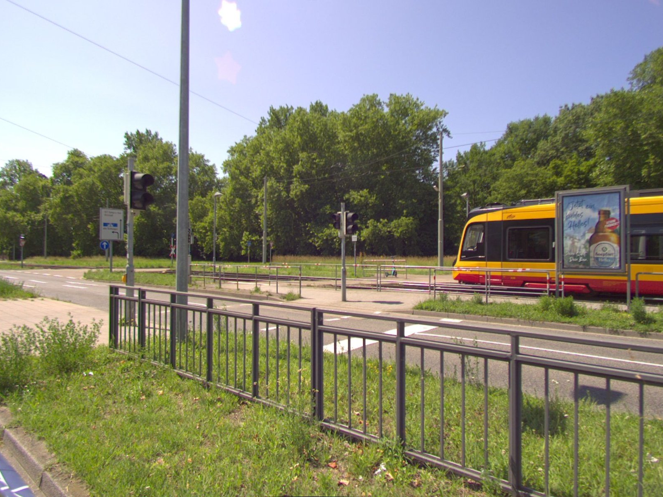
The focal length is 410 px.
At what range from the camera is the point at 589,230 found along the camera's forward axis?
9.83 metres

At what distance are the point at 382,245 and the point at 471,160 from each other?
31822 mm

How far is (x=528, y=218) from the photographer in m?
15.8

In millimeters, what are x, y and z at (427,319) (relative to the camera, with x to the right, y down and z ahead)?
(2433, 1752, 10608)

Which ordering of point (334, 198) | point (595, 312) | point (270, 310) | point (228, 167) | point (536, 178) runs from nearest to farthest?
point (595, 312), point (270, 310), point (536, 178), point (334, 198), point (228, 167)

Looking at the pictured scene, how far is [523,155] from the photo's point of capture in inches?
2736

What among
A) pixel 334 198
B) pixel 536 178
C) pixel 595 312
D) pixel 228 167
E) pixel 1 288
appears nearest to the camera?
pixel 595 312

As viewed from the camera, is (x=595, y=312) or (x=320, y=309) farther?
(x=320, y=309)

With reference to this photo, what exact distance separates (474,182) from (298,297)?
61.6 metres

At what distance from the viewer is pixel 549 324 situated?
943 centimetres

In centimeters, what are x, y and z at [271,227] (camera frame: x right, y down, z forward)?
(-849, -282, 5795)

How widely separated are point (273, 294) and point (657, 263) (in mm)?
12677

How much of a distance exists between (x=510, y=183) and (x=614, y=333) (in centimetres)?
4636

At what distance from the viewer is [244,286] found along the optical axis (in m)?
19.3

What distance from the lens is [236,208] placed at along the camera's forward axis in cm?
6055

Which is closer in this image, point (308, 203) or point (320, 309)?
point (320, 309)

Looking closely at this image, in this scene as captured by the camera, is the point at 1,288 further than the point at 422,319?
Yes

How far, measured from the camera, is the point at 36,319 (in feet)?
28.2

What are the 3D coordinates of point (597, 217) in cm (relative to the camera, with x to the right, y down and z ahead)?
(607, -69, 974)

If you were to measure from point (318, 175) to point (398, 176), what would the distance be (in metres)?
10.9

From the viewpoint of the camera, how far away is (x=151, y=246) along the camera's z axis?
76984 mm

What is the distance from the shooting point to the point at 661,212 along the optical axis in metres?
13.4

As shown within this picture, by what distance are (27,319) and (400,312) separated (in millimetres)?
9086
